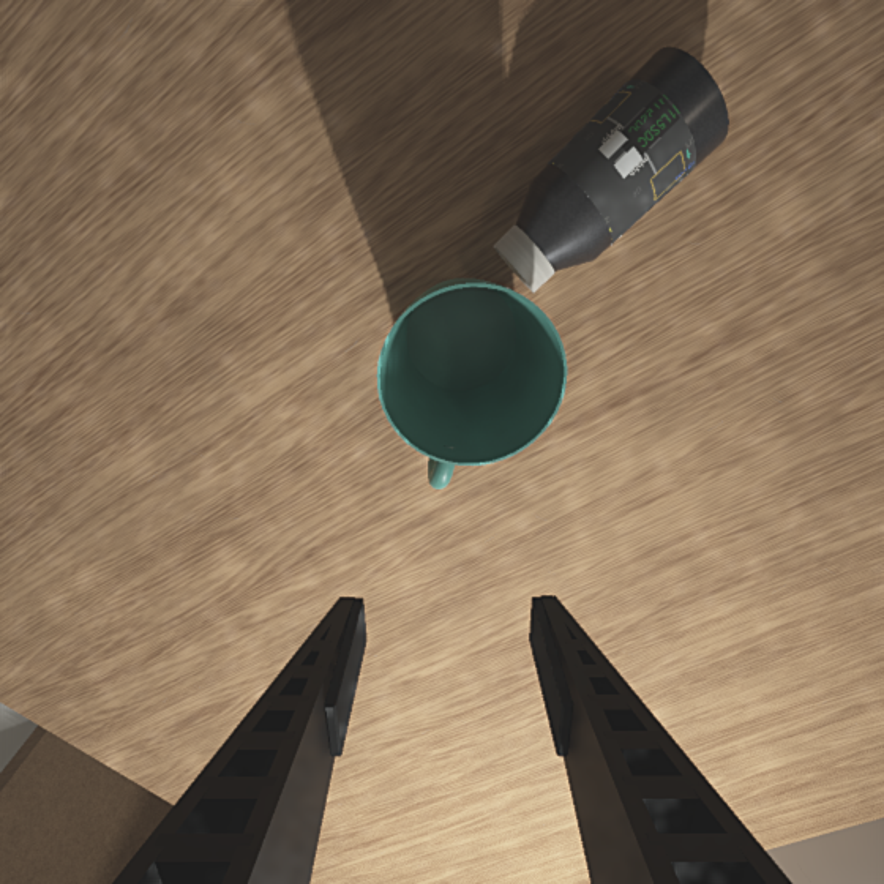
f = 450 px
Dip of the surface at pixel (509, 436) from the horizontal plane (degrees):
86
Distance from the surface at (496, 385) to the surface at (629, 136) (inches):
5.0
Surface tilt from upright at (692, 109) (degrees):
89
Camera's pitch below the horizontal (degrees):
64
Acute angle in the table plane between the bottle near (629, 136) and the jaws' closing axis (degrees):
43
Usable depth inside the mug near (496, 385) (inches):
3.1
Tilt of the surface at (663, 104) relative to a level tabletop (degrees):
23
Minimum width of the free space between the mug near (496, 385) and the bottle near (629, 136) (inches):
0.3
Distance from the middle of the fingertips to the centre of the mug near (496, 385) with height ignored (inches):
1.6
